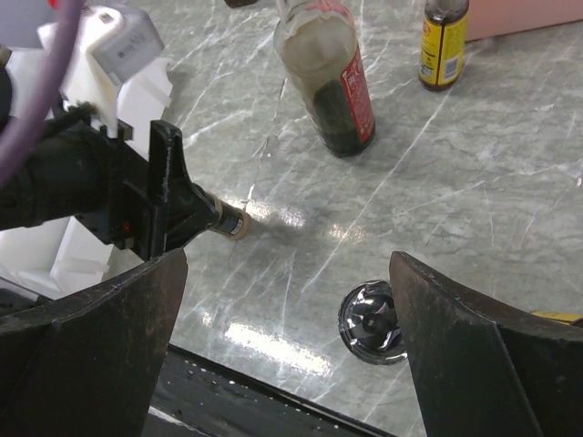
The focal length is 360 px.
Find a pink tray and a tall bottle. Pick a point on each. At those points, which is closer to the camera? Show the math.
Pink tray: pixel (493, 17), depth ≈ 36.8 cm
Tall bottle: pixel (316, 38), depth ≈ 25.2 cm
Depths: 25.2 < 36.8
Closer to the camera: tall bottle
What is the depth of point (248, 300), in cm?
41.4
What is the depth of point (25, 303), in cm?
50.6
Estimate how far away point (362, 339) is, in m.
0.260
